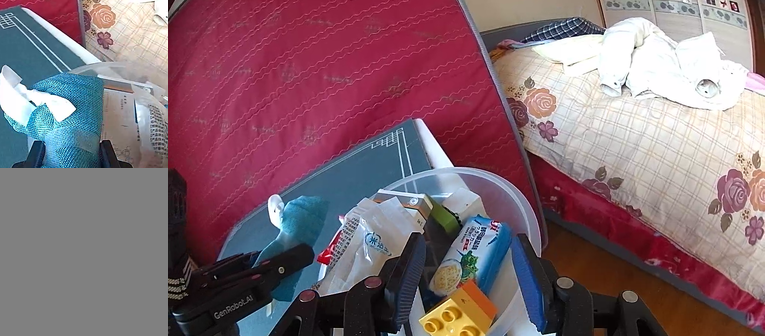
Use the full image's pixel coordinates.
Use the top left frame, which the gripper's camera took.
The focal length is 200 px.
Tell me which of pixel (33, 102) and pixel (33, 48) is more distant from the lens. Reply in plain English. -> Looking at pixel (33, 102) and pixel (33, 48), the one further back is pixel (33, 48).
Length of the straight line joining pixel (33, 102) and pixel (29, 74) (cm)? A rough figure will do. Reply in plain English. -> The real-world distance between pixel (33, 102) and pixel (29, 74) is approximately 18 centimetres.
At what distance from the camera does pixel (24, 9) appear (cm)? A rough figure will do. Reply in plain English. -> The estimated depth of pixel (24, 9) from the camera is 46 centimetres.
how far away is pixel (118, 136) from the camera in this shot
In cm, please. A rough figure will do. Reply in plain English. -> The camera is separated from pixel (118, 136) by 15 centimetres.
